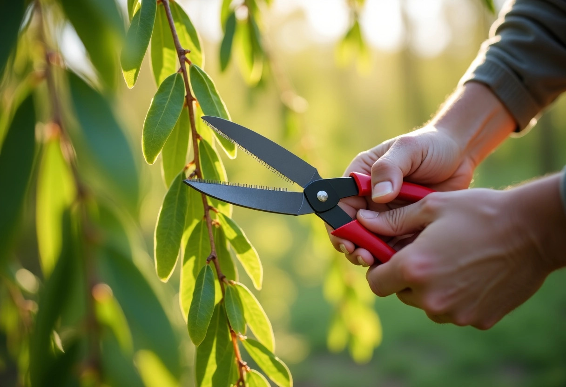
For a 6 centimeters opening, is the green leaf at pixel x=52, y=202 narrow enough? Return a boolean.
true
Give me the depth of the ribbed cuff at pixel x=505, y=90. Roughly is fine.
around 57 centimeters
